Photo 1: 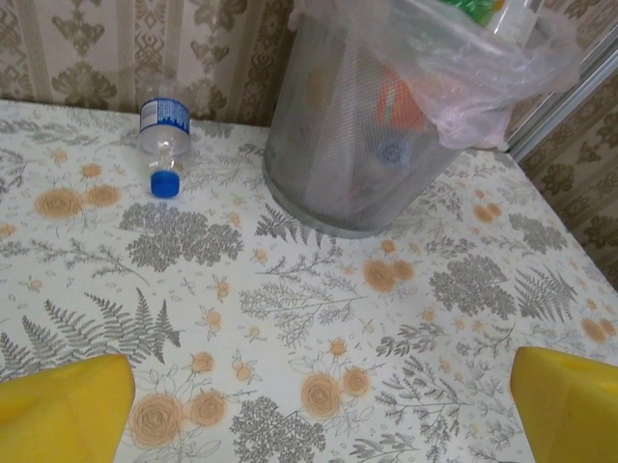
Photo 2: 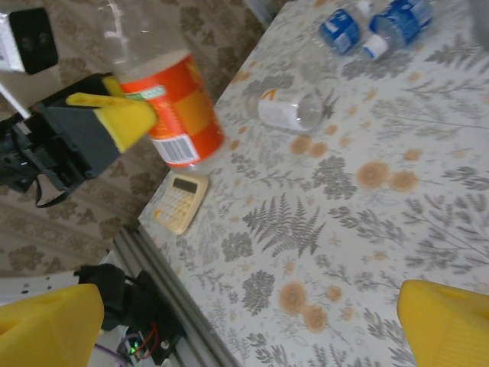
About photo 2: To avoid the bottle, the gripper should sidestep right.
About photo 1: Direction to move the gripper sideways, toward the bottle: left.
